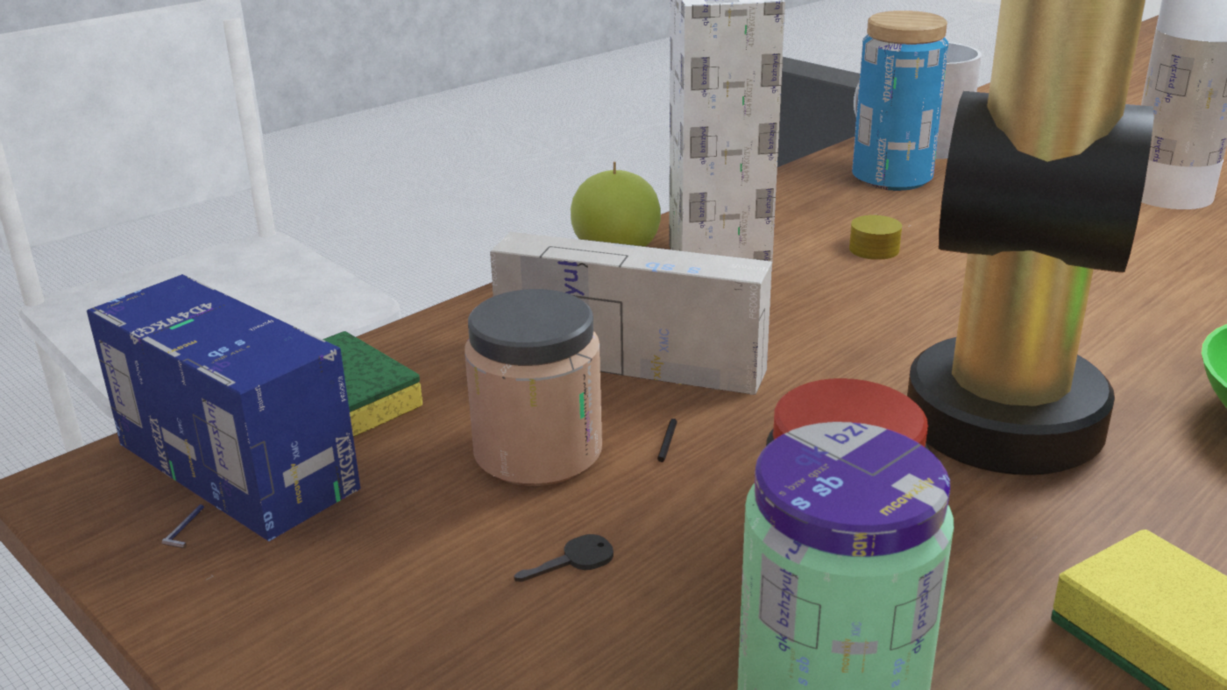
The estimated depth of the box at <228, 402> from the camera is 25in.
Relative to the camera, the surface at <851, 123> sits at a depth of 102in.
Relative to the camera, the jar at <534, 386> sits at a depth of 26in.
